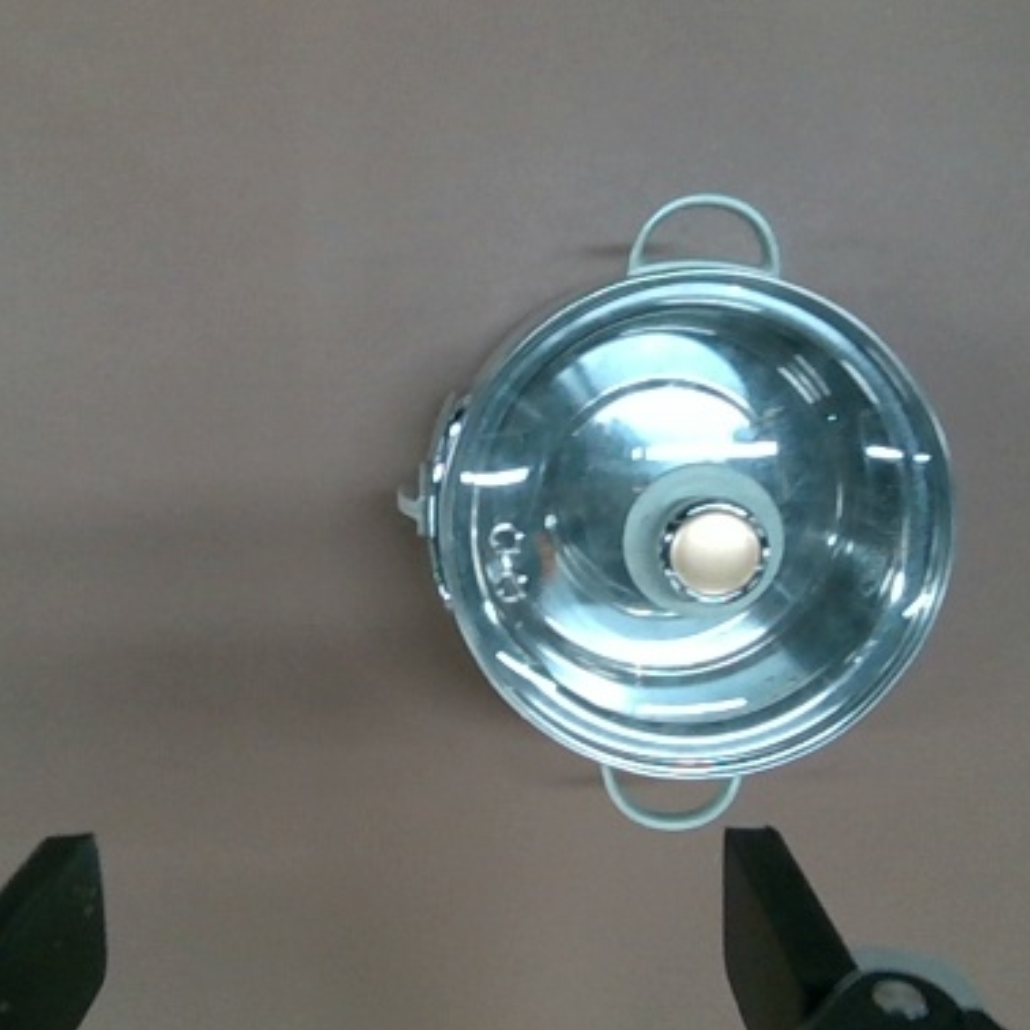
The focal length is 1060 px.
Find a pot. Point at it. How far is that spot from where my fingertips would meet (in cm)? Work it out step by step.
Where the fingertips would meet: at (414, 848), depth ≈ 16.4 cm
Pot: at (679, 502), depth ≈ 45.1 cm
Ahead = object depth - fingertip depth = 45.1 - 16.4 = 28.7 cm
Right of the fingertips ≈ 9.4 cm
Down from the fingertips ≈ -4.4 cm
Total distance = sqrt(ahead^2 + right^2 + down^2) = sqrt(28.7^2 + 9.4^2 + (-4.4)^2) = 30.5 cm
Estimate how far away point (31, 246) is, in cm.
61.9
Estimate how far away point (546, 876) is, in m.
0.652
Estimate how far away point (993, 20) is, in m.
0.592
